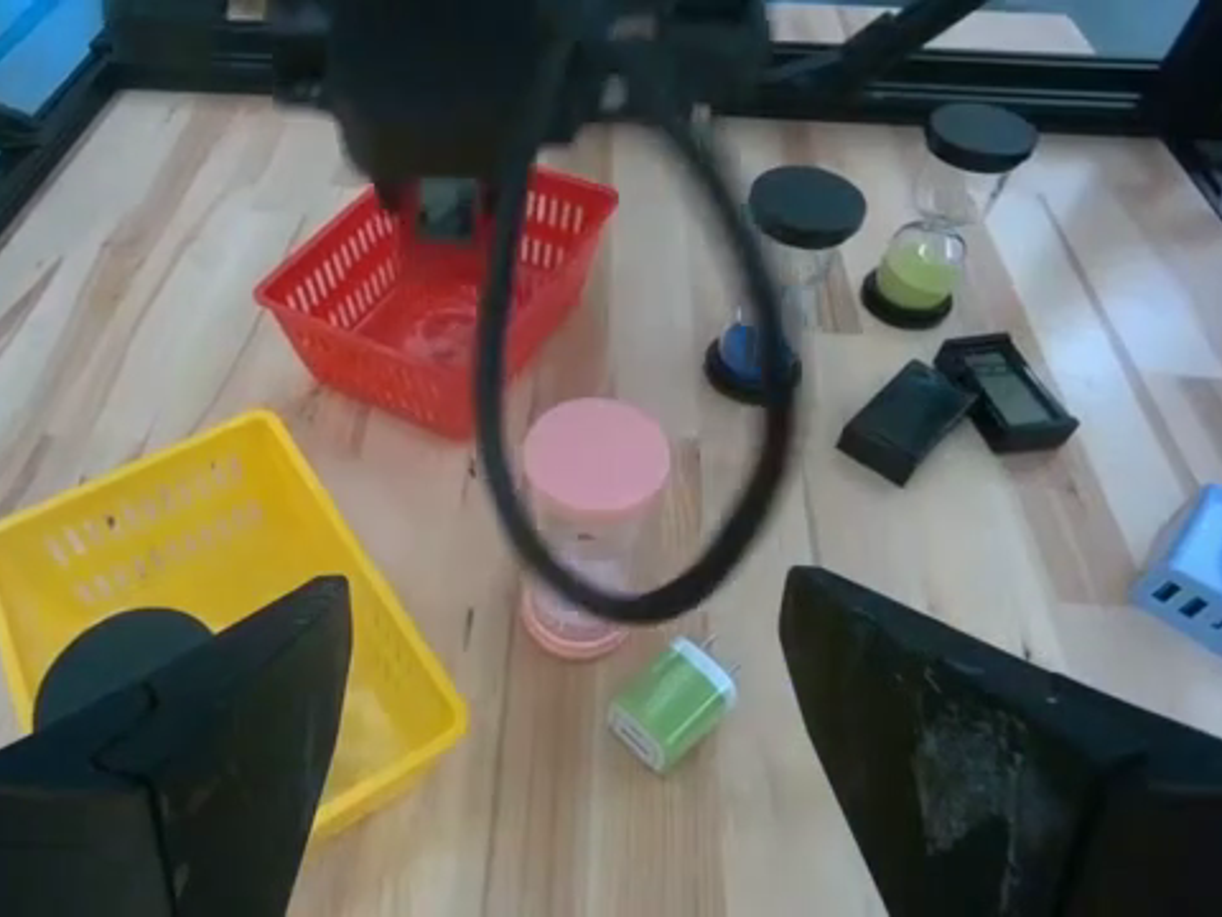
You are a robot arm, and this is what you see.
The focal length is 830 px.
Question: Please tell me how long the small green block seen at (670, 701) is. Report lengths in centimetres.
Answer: 4.1 centimetres

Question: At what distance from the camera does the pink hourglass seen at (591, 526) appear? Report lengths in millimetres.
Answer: 247 millimetres

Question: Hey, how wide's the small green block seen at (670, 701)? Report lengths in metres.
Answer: 0.029 metres

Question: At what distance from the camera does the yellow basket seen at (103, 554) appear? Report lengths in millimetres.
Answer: 310 millimetres

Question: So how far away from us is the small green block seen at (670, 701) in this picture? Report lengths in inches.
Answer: 10.8 inches

